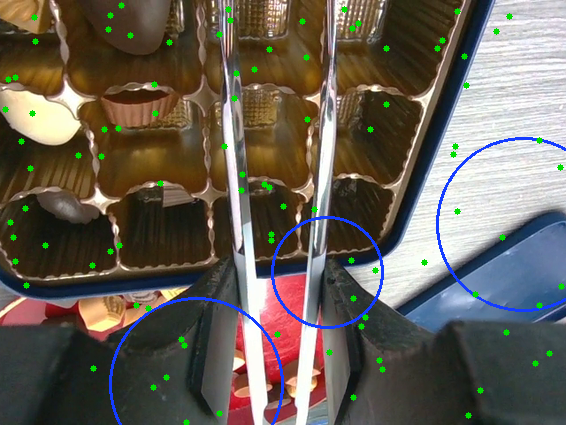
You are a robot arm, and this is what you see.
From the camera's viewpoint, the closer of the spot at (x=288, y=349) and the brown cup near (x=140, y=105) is the brown cup near (x=140, y=105).
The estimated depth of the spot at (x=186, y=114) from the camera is 18.2 centimetres.
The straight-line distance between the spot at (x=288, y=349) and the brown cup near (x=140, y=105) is 27.4 centimetres.
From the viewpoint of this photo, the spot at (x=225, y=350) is 11.2 centimetres away.
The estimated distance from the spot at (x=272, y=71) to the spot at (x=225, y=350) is 10.3 centimetres.
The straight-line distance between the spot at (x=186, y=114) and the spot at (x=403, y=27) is 10.4 centimetres.
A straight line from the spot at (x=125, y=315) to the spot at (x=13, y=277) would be 10.7 centimetres long.
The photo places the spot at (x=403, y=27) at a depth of 15.9 centimetres.
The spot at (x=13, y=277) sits 16.3 centimetres from the camera.
